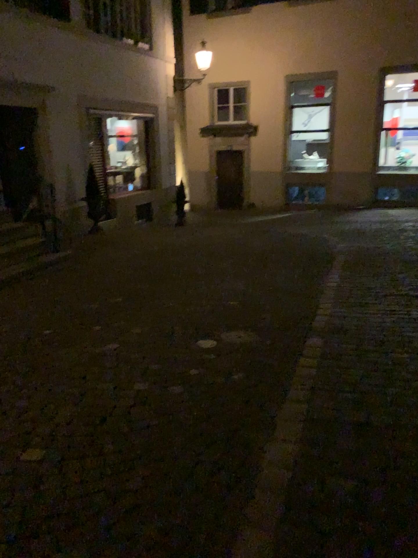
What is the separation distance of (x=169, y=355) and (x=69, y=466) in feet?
4.66

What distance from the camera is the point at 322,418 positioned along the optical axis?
2621 millimetres

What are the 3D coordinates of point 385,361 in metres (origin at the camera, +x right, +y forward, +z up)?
(1.28, 3.34, -0.64)

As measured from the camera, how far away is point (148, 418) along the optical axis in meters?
2.62

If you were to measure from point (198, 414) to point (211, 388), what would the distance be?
0.35 m

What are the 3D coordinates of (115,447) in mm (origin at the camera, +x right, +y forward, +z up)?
(-471, 2350, -883)

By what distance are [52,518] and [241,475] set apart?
2.75 feet

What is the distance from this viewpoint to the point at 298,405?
2777 mm

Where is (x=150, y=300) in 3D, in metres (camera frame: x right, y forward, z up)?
(-0.61, 4.85, -0.29)

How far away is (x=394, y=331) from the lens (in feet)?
13.0

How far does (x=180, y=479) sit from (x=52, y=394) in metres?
1.16

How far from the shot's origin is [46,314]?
14.6ft

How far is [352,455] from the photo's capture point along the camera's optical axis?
227 centimetres

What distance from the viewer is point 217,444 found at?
239cm

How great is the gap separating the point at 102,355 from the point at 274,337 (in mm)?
1422

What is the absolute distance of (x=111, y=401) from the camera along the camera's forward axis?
2809mm

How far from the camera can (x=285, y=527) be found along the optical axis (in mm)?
1856

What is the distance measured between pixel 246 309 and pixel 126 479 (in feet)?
8.83
